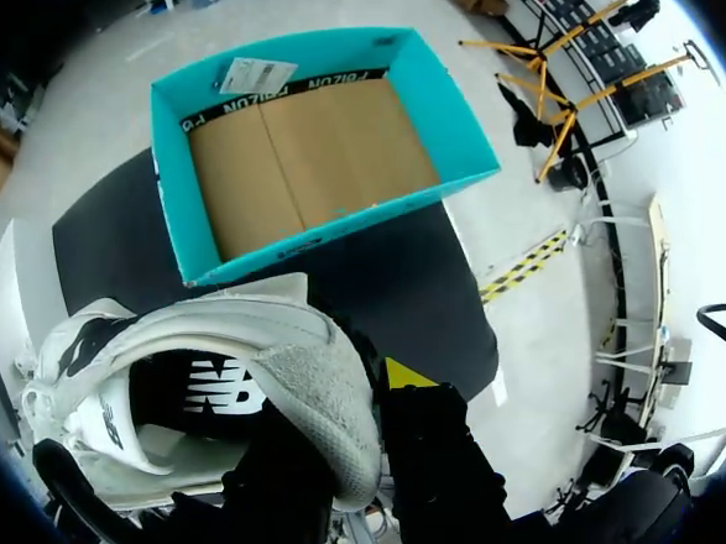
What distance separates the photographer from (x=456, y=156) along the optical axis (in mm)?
364

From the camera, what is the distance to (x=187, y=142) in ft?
1.056

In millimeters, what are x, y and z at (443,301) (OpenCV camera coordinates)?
(142, 52, 448)

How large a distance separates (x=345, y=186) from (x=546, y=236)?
1745mm

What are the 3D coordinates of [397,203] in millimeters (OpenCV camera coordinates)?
(37, -72, 268)

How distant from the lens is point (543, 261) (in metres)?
1.512

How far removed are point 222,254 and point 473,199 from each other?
1352mm

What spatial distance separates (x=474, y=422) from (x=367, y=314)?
4.918ft

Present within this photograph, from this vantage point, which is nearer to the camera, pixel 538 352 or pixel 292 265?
pixel 292 265

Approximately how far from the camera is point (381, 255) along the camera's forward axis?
421mm

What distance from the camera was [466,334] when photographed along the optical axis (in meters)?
0.460

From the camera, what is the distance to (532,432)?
5.082ft

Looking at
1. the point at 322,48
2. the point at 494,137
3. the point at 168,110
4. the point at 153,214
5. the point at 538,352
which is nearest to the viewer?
the point at 168,110

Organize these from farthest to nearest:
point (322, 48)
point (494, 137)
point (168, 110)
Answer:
point (494, 137)
point (322, 48)
point (168, 110)

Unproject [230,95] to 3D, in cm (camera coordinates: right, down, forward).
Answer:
(-21.0, -27.5, 30.4)

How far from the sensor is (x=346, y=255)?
16.03 inches

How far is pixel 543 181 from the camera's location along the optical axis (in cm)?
153.6

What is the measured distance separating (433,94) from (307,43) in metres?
0.210

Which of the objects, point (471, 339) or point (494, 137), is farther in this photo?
point (494, 137)

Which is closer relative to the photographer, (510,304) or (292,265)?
(292,265)

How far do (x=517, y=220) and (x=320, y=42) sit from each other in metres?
1.575

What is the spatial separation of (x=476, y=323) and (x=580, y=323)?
2.093 meters

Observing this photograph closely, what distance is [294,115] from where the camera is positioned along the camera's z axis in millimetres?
378
